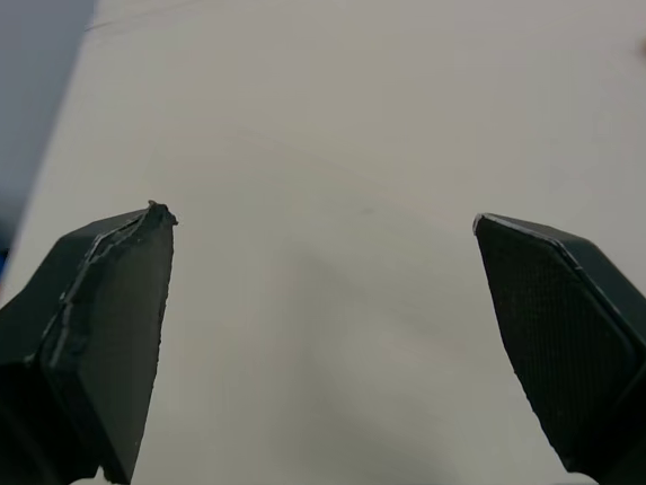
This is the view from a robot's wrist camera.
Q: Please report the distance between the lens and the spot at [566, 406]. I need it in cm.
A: 7.0cm
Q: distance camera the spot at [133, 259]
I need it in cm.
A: 7.2cm
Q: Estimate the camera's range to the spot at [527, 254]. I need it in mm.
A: 81mm
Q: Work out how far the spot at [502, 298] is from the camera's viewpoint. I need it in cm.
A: 9.2cm
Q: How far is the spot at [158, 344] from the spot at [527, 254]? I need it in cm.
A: 7.1cm
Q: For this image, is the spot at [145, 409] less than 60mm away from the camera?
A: no
